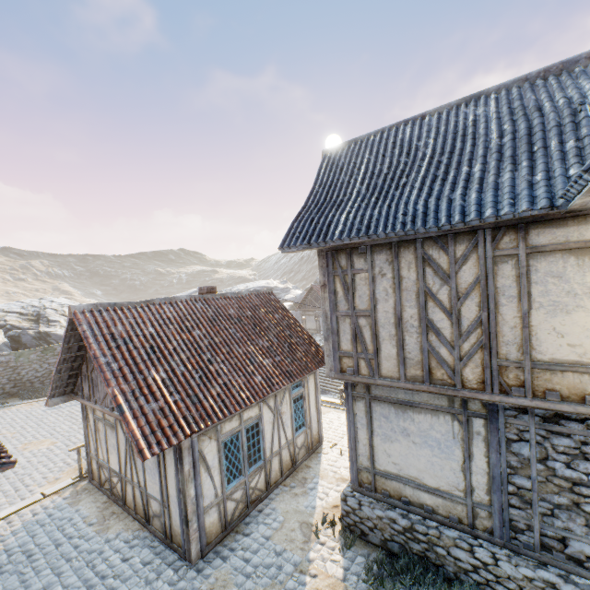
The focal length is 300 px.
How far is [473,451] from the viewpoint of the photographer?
18.8ft

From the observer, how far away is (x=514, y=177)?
4.76 meters

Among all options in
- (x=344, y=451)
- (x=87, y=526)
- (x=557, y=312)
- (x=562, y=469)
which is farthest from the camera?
(x=344, y=451)

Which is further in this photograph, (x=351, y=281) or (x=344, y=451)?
(x=344, y=451)

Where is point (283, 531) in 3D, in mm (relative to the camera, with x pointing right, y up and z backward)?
(-291, -5974, -7453)

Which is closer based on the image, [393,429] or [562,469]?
[562,469]

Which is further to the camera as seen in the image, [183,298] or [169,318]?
[183,298]

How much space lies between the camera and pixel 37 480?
10.3m

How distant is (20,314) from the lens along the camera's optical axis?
28.3 metres

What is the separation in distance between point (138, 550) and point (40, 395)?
17660 mm

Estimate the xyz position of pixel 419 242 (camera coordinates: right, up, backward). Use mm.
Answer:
(2297, 958, -5426)

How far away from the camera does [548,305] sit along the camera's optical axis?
4.48 m

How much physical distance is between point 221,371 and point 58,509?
6.52 m

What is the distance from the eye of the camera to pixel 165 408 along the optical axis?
6.74 metres

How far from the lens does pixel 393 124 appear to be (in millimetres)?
7492

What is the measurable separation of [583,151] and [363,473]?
7.51 metres

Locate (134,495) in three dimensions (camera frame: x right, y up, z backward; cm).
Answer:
(-445, -554, -816)

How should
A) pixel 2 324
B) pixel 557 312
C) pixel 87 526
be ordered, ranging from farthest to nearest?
pixel 2 324 > pixel 87 526 > pixel 557 312

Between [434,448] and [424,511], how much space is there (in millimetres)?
1444

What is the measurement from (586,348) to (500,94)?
17.4 ft

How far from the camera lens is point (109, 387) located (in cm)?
648

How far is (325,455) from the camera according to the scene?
415 inches

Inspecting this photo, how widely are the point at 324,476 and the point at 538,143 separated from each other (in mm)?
9992
